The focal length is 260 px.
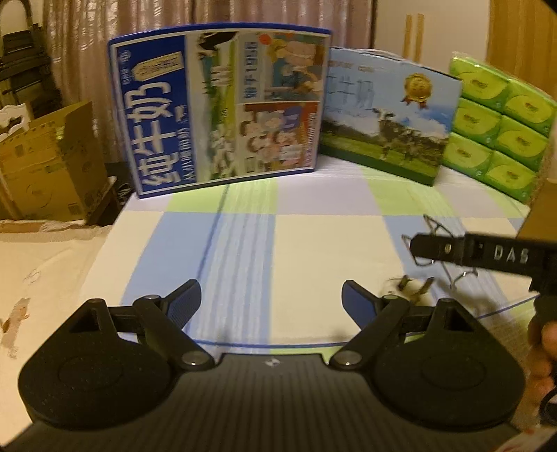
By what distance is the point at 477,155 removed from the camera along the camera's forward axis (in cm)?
40.7

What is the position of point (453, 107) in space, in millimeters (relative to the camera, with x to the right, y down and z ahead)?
(280, -175, 303)

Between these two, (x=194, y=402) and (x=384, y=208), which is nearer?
(x=194, y=402)

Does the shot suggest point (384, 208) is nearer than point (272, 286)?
No

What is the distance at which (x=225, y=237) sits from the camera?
11.53 inches

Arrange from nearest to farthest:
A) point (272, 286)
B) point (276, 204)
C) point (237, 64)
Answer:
point (272, 286) → point (237, 64) → point (276, 204)

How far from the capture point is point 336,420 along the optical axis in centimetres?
4.0

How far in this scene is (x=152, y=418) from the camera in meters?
0.037

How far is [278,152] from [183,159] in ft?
0.444

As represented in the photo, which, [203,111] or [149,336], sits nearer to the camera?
[149,336]

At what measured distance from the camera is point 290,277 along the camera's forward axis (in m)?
0.253

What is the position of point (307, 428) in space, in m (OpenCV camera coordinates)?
(0.007, 0.040, 0.038)

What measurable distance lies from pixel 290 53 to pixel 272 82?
4.5 centimetres

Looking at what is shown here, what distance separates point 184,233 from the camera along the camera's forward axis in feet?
0.965

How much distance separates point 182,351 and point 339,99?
0.425 meters

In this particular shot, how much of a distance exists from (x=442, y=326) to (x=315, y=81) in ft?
1.088

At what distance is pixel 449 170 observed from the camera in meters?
0.457

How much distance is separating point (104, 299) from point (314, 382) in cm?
24.6

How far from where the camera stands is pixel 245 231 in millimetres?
301

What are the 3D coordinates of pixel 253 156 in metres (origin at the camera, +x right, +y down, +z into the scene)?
(-0.027, -0.091, 0.359)

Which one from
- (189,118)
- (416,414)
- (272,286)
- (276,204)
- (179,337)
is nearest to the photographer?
(416,414)

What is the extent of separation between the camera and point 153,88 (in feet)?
0.823

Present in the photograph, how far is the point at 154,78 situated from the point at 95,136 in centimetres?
83.7
